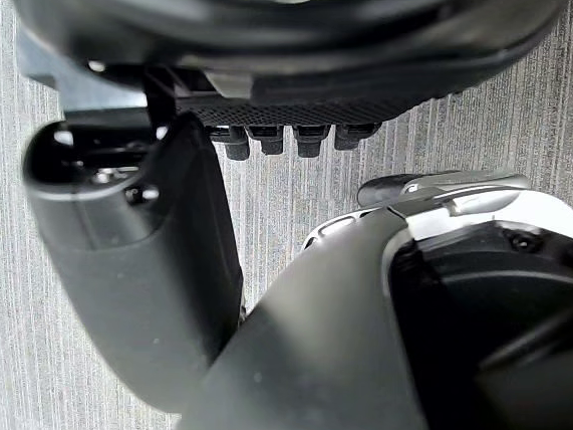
[request] What depth would a depth sensor at the camera report for the point at <548, 7>? (Unit: m)
[reply] 0.049 m
[request] Camera-wise, the point at <37, 265> or the point at <149, 352>, which is closer?
[reply] the point at <149, 352>
[request] In this picture, how far from the camera is the point at <152, 210>? (Unit: m)
[reply] 0.047 m
[request] distance from camera to the point at <351, 54>? (Unit: m)
[reply] 0.050 m
[request] Depth estimate for the point at <518, 134>, please. (Unit: m)
[reply] 0.519 m
[request] For the log: distance between the point at <524, 129> and the point at <548, 7>? (Unit: m)
[reply] 0.603 m
[request] How far are the point at <149, 352> and the point at <37, 265> from each other? (Unit: m)
[reply] 0.781 m
